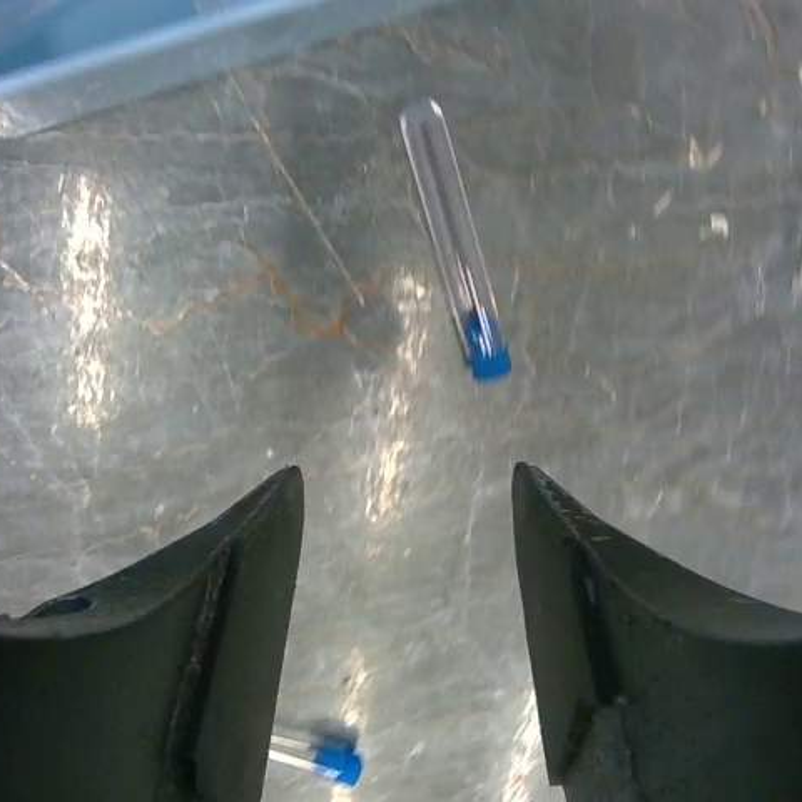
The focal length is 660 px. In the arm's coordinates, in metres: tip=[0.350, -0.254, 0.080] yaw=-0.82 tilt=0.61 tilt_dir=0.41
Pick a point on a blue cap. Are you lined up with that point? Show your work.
Blue cap: pixel (340, 764)
Going straight down, the gripper lands at: (361, 398)
Error right in the image ≈ -0.014 m
Error up in the image ≈ -0.147 m
Image right, in the arm's axes = (cos(yaw), sin(yaw)) = (cos(-0.82), sin(-0.82)) = (0.682, -0.731)
Image up, in the arm's axes = (-sin(yaw), cos(yaw)) = (0.731, 0.682)
Move = error right · image right + error up · image up = -0.014 · (0.682, -0.731) + (-0.147) · (0.731, 0.682) = (-0.117, -0.090) m
New position = tip + move = (0.350, -0.254) + (-0.117, -0.090) = (0.233, -0.344) m
Distance to move = √((-0.117)² + (-0.090)²) = 0.148 m
Lined up (within 0.02 m)? 0.148 ≥ 0.02, so no
